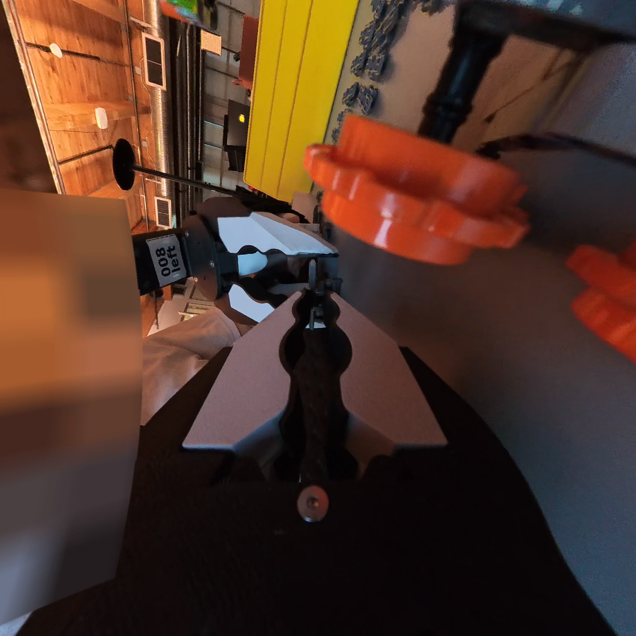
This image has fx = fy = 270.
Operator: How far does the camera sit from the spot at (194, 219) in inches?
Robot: about 8.3 inches
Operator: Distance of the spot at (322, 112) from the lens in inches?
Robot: about 13.9 inches
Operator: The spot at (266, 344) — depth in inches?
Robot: about 3.8 inches
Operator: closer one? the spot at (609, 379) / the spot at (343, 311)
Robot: the spot at (609, 379)
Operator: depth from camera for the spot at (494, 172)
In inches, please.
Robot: about 1.4 inches
